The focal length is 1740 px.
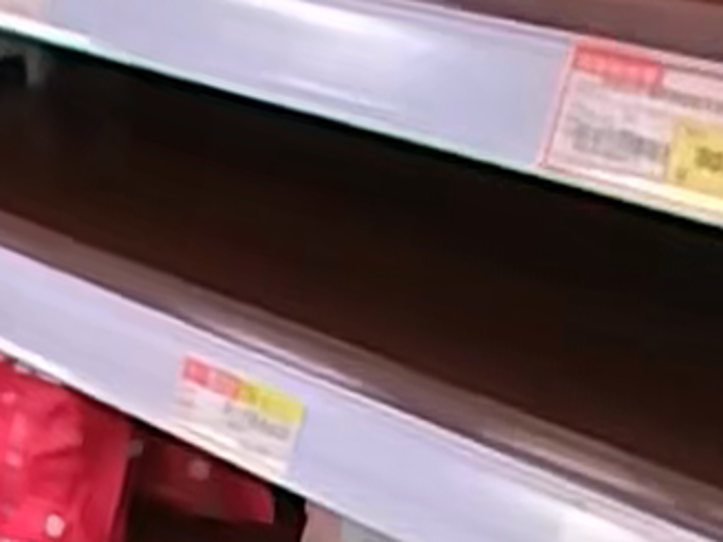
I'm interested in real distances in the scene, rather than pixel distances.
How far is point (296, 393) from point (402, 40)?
0.145 meters

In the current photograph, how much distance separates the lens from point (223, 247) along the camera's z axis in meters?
0.813

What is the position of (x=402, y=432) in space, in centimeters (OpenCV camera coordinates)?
(1.4, 5.4, 58.9)

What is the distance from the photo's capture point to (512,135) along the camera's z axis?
510 mm

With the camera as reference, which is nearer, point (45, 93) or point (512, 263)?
point (512, 263)

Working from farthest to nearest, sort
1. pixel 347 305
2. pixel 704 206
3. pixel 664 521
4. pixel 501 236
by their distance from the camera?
pixel 347 305 > pixel 501 236 > pixel 664 521 > pixel 704 206

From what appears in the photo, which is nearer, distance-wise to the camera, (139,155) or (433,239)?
(433,239)

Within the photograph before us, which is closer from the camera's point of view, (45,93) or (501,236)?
(501,236)

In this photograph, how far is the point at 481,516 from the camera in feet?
1.895

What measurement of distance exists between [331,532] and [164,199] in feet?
0.577

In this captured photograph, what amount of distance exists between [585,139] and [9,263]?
0.306 m

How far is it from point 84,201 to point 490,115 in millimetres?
384

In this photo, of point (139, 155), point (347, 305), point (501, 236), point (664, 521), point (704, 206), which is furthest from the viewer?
point (139, 155)

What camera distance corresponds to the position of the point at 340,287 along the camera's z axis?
2.442 ft

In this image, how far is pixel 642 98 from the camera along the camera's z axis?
0.484 meters

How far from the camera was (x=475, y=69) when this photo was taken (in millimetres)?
526

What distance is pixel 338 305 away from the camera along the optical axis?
0.746 metres

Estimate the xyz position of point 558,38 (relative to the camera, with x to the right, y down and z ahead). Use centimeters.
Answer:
(5.6, -6.6, 49.2)

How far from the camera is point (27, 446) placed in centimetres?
79.1

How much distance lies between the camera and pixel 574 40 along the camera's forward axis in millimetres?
487

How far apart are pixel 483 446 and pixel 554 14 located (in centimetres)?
15.6

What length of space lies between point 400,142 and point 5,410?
0.341 meters

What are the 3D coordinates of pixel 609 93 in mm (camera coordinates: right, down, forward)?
(69, -50, 491)
